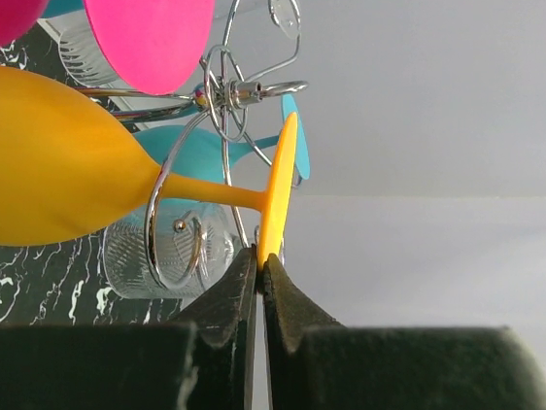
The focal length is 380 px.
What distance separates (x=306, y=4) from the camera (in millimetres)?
458

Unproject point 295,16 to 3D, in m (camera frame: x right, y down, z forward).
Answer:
(0.018, -0.148, 0.301)

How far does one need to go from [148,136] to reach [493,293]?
0.641 meters

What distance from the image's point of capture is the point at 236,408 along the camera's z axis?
0.059 metres

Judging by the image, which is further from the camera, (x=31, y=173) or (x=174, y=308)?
(x=174, y=308)

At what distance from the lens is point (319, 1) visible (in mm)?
453

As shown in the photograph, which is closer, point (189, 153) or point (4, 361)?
point (4, 361)

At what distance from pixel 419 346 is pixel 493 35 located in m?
0.543

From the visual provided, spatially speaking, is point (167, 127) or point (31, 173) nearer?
point (31, 173)

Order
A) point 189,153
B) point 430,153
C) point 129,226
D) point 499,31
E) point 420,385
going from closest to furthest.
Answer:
1. point 420,385
2. point 129,226
3. point 189,153
4. point 499,31
5. point 430,153

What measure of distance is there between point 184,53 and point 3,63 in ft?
1.287

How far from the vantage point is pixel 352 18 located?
47.0 cm

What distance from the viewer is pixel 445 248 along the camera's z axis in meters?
0.740

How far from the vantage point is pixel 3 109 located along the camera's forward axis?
13.2 centimetres

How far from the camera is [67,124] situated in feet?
0.460

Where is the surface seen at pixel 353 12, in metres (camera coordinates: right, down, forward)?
(0.096, -0.232, 0.462)

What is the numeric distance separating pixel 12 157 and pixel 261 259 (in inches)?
3.80

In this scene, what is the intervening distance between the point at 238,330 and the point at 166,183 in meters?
0.092

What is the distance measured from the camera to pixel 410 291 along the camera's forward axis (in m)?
0.717

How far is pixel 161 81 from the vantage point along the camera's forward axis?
14.0cm

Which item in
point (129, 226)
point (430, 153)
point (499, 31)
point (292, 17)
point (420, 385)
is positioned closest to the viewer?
point (420, 385)

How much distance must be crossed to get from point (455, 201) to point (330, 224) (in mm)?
256

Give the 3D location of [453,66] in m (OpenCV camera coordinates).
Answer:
(0.238, -0.183, 0.509)
